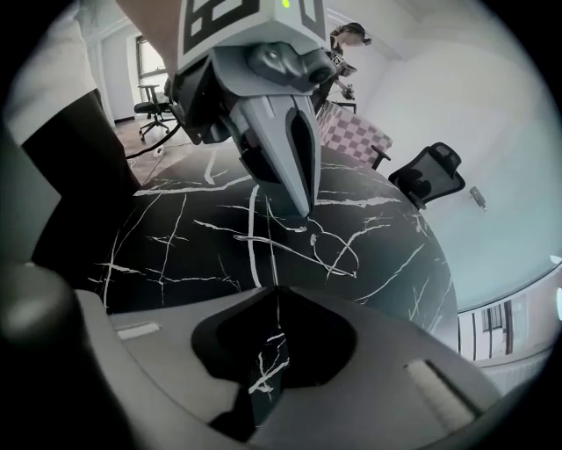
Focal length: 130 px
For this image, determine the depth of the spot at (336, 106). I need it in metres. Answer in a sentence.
The spot at (336, 106) has a depth from the camera of 0.90m.
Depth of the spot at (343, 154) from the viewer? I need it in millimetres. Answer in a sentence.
The spot at (343, 154) sits 372mm from the camera.
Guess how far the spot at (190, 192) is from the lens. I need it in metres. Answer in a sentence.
The distance between the lens and the spot at (190, 192) is 0.17m.
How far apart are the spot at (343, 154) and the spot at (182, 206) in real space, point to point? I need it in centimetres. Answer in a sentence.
The spot at (343, 154) and the spot at (182, 206) are 44cm apart.
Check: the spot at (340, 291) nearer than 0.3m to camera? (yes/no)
yes
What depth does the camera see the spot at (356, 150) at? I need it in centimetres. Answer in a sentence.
The spot at (356, 150) is at a depth of 111cm.
